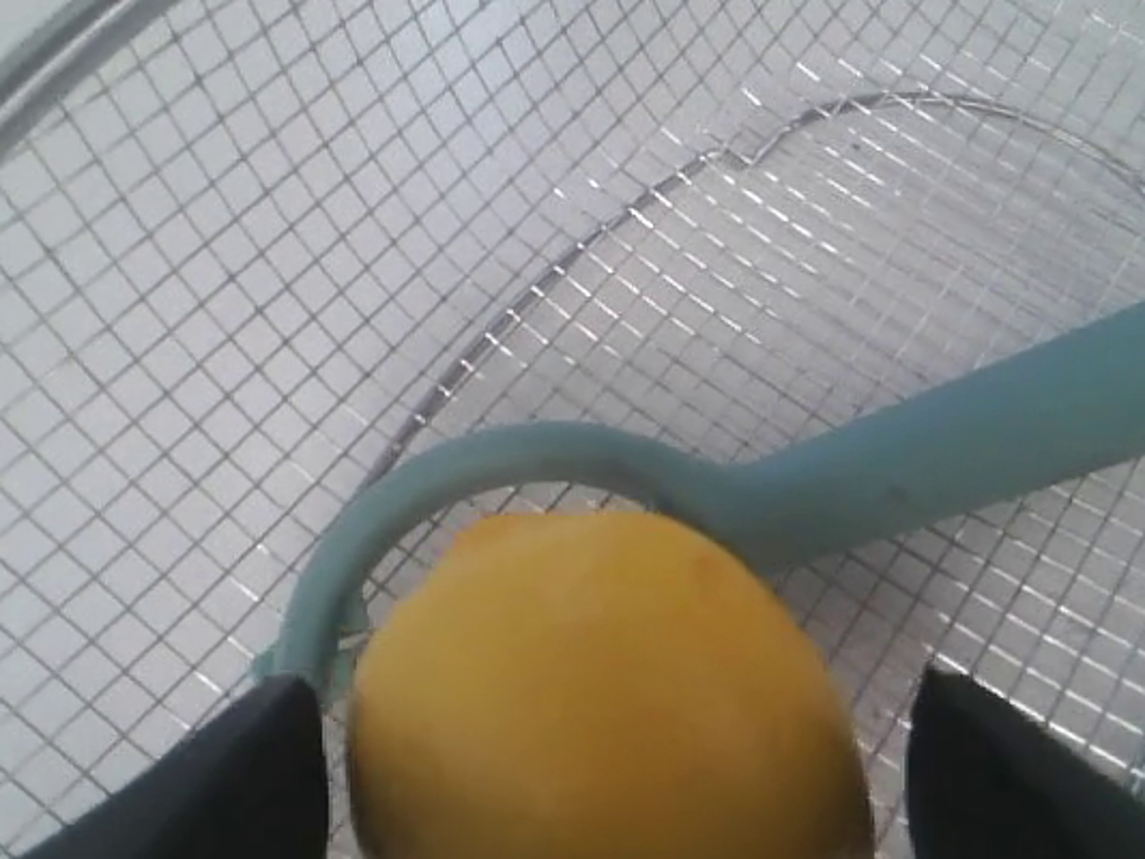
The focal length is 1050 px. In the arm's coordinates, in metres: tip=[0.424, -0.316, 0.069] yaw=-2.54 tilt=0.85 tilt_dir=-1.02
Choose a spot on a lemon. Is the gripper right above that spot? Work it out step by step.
Lemon: pixel (611, 793)
Going straight down, the gripper lands at: (619, 749)
Error right in the picture: about -0.002 m
Error up in the picture: about -0.011 m
Picture right, in the arm's axes = (cos(yaw), sin(yaw)) = (cos(-2.54), sin(-2.54)) = (-0.824, -0.566)
Picture up, in the arm's axes = (-sin(yaw), cos(yaw)) = (0.566, -0.824)
Move = error right * picture right + error up * picture up = -0.002 * (-0.824, -0.566) + (-0.011) * (0.566, -0.824) = (-0.005, 0.010) m
Goal = tip + move = (0.424, -0.316) + (-0.005, 0.010) = (0.419, -0.306) m
Distance to move = sqrt((-0.005)^2 + 0.010^2) = 0.011 m
Lined up (within 0.02 m)? 0.011 < 0.02, so yes
